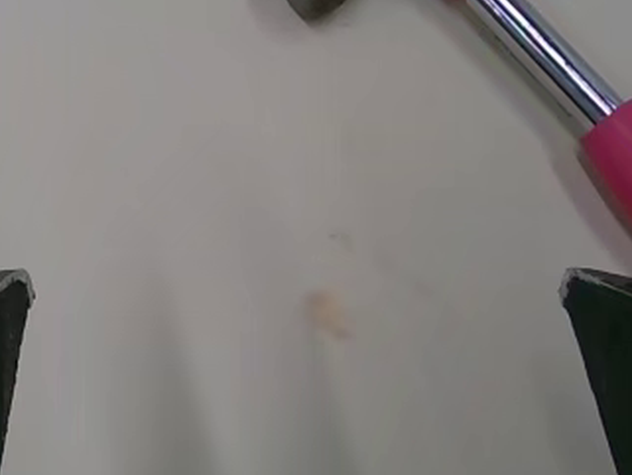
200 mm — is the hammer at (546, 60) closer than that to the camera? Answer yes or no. Yes.
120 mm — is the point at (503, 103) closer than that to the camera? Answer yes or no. No.
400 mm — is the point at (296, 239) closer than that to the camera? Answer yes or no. Yes.
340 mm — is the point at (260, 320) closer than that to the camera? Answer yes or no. Yes.
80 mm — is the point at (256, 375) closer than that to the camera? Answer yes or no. No.
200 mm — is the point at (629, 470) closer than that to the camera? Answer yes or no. Yes.
